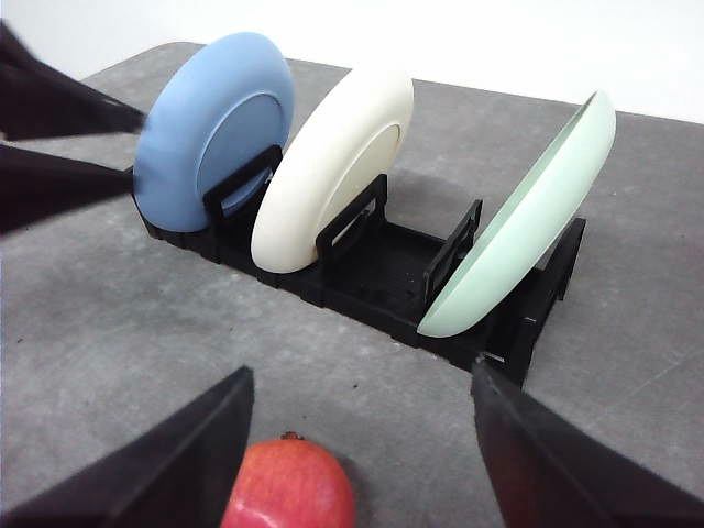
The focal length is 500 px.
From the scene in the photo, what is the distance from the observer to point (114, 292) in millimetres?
468

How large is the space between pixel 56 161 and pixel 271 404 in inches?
8.28

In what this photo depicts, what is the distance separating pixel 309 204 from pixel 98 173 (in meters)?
0.13

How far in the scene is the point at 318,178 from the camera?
329 mm

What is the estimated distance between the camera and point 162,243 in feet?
1.70

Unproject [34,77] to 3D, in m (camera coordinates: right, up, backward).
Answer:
(-0.191, 0.108, -0.291)

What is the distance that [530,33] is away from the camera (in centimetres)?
65.7

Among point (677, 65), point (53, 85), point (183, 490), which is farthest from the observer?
point (677, 65)

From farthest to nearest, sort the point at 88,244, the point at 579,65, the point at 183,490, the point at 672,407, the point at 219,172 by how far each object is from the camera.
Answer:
1. the point at 579,65
2. the point at 88,244
3. the point at 219,172
4. the point at 672,407
5. the point at 183,490

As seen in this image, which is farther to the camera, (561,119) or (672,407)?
(561,119)

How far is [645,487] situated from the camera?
2.88 inches

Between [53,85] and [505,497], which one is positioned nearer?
[505,497]

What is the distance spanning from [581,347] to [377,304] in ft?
0.53

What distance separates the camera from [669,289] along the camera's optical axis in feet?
1.38

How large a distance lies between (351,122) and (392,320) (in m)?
0.16

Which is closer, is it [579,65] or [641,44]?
[641,44]

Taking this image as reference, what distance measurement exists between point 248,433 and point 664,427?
321 millimetres

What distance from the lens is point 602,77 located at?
642 mm

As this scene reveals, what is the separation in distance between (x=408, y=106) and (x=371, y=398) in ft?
0.73

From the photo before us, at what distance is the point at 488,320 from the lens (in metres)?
0.34

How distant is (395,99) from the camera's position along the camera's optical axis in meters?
0.35

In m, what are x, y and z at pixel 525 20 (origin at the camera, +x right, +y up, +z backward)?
(0.213, 0.315, -0.651)

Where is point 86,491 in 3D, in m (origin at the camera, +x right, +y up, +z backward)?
(-0.040, -0.033, -0.072)
